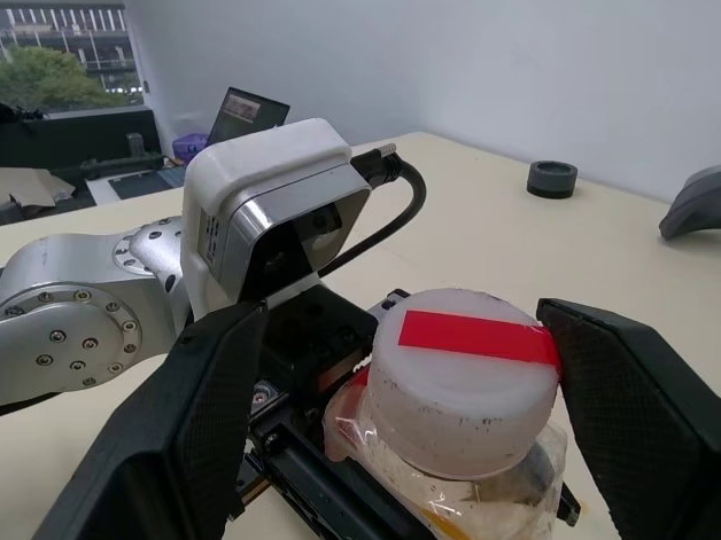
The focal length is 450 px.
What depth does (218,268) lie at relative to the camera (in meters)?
0.12

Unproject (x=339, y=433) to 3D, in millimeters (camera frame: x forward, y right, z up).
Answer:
(134, -6, -49)

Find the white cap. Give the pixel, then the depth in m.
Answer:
[459,381], 0.088 m

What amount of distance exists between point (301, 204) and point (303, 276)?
45 mm

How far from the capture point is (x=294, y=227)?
0.380 ft

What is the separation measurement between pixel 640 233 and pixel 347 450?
491 mm

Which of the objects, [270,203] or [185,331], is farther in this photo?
[270,203]

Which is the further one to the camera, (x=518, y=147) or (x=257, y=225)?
(x=518, y=147)

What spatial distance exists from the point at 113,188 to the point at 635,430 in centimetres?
97.4

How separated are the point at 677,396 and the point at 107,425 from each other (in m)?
0.08

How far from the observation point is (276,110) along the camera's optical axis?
0.81m

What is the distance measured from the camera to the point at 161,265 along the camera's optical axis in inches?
7.04

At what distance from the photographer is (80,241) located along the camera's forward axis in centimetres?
18.6

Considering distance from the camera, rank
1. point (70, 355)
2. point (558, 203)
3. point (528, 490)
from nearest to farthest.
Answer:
point (528, 490), point (70, 355), point (558, 203)

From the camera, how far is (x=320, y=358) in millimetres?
146

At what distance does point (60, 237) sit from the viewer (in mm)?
183

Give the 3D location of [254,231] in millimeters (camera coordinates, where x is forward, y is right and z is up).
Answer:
(108, -25, 9)

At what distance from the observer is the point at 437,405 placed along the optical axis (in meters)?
0.09
